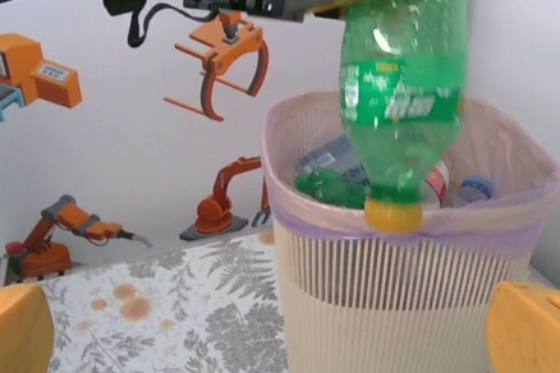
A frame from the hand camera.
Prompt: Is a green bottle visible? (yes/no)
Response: Yes.

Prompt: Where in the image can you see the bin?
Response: (405,331)

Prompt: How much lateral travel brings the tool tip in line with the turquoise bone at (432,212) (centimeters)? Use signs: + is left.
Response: Can't see any turquoise bone.

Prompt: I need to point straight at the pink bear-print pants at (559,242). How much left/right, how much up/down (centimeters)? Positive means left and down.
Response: Can't see any pink bear-print pants.

